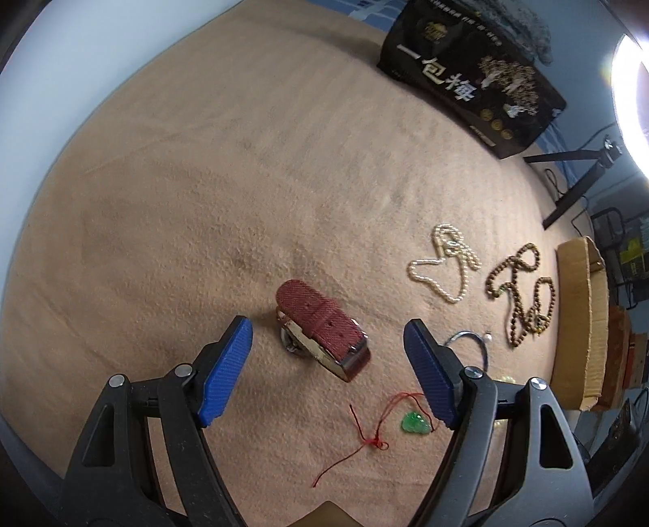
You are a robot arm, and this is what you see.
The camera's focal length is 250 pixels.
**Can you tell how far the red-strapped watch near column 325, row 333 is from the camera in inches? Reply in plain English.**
Somewhere near 4.3 inches.

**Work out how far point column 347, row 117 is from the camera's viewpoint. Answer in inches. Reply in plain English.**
8.4 inches from the camera.

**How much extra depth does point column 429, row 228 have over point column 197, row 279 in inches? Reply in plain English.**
2.3 inches behind.

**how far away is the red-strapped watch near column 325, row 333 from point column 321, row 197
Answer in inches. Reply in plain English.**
About 4.2 inches apart.

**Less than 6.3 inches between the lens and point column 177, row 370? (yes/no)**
Yes

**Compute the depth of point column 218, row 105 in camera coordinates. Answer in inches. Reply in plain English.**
The camera is 7.1 inches from point column 218, row 105.

